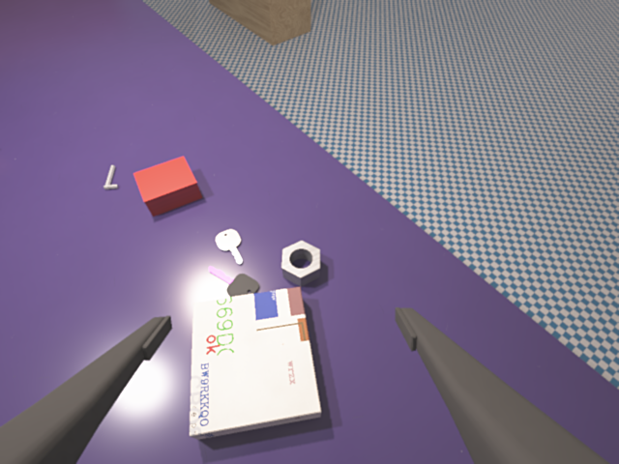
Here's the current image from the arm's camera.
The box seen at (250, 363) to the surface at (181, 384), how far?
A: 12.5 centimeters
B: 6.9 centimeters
B
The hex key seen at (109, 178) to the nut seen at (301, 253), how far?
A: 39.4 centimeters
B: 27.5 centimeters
B
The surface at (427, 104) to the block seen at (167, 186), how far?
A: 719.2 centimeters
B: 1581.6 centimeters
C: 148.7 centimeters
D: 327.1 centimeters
C
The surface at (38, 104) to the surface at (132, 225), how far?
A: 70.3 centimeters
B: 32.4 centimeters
B
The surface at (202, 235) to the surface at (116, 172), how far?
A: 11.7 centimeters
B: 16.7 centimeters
B
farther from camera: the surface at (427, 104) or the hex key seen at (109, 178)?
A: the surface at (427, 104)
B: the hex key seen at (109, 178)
A
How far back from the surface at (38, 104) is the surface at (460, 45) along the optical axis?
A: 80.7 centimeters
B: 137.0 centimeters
B
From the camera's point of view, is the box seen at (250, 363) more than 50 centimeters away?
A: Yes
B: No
B
